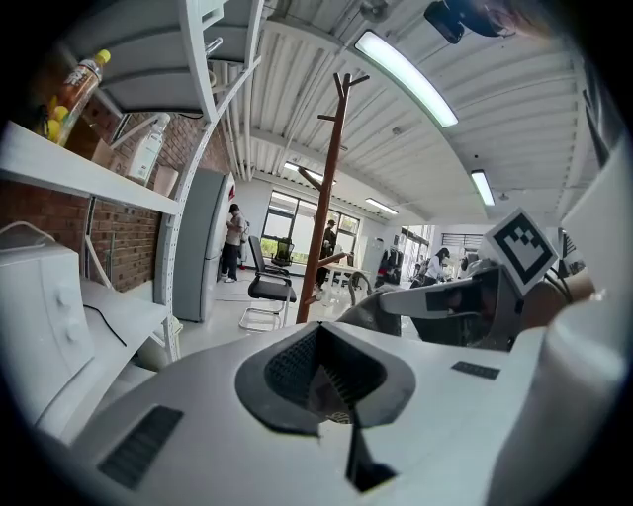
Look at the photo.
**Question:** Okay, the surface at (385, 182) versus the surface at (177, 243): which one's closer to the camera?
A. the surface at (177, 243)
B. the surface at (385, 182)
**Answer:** A

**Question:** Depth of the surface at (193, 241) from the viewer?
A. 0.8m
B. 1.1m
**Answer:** B

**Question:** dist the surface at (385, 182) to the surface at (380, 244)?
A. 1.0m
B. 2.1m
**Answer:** B

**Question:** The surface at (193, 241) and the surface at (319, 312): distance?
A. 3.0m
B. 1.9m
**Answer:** B

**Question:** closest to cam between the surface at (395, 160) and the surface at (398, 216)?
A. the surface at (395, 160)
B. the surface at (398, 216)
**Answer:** A

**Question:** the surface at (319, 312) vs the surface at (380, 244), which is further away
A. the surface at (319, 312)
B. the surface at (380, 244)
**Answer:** B

